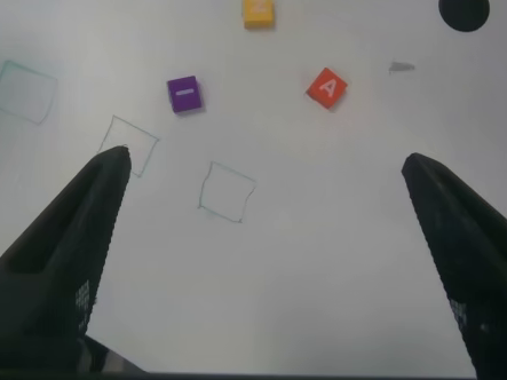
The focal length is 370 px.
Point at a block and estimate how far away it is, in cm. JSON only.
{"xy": [256, 1], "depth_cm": 38.2}
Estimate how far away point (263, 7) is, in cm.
38.1
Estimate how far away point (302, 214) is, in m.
0.387
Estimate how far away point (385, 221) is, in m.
0.392
